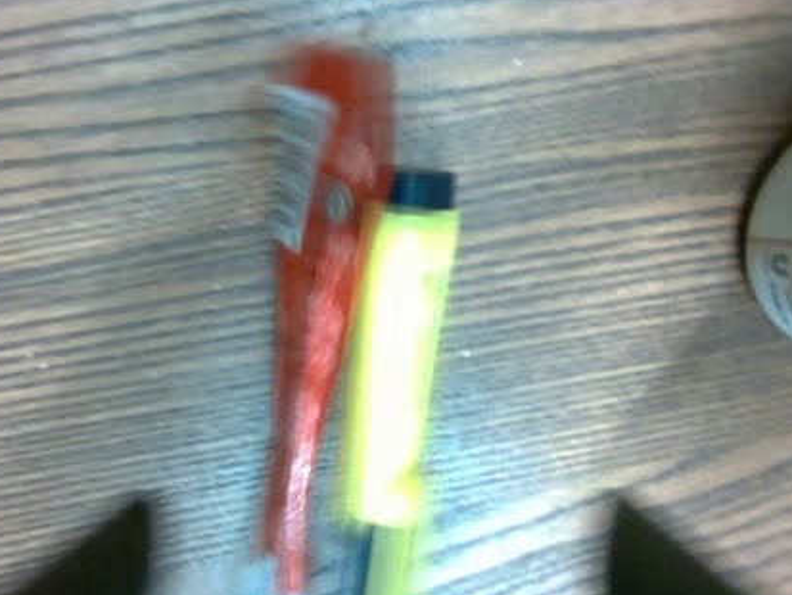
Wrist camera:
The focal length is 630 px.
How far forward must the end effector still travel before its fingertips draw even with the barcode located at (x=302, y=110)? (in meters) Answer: 0.076 m from the fingertips.
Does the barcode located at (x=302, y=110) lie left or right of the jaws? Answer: Should be left.
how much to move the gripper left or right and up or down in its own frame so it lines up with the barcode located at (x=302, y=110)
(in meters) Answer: Go 0.016 m to the left and 0.050 m up.
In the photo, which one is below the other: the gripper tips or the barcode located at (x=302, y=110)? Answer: In the photo, the gripper tips are below the barcode located at (x=302, y=110).
